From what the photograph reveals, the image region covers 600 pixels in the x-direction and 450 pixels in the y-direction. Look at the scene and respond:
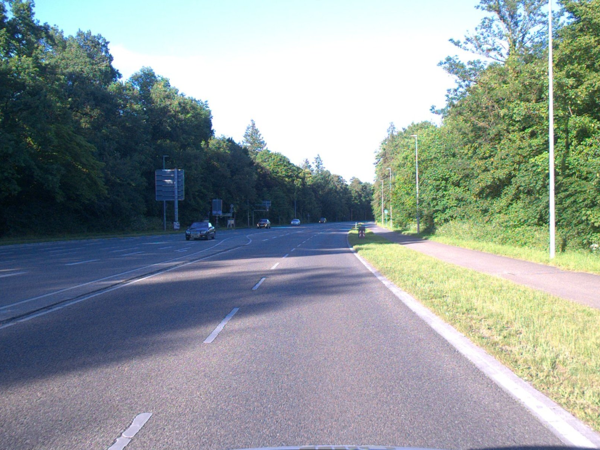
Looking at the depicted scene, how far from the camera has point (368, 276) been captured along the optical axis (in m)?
17.7

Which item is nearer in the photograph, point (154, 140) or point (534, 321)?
point (534, 321)

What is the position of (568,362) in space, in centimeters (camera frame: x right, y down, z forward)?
(315, 154, 702)

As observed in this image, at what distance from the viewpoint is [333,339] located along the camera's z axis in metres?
8.11

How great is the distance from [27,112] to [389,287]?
3554cm

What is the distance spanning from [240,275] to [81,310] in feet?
23.7

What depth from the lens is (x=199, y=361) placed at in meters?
6.86

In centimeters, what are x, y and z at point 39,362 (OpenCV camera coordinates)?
(-289, 146, 683)

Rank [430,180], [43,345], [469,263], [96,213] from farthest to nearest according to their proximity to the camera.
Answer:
[96,213] → [430,180] → [469,263] → [43,345]

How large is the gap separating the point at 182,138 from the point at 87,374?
71.8 metres

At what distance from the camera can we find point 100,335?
841 centimetres

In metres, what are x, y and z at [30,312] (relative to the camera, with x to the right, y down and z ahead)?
(-4.57, 1.42, 10.41)

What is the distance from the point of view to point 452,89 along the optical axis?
42097mm

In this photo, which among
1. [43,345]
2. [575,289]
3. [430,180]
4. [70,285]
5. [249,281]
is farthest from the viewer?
[430,180]

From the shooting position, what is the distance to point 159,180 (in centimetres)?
6580

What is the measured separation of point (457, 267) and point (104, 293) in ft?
38.3

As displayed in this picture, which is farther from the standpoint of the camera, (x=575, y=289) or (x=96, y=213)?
(x=96, y=213)

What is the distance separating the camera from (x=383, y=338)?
8288mm

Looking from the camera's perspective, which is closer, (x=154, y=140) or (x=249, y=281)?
(x=249, y=281)

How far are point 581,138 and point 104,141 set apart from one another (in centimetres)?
5429

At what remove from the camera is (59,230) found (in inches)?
1976

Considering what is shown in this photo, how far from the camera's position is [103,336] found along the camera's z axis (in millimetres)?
8262

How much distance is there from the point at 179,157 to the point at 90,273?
5888 centimetres
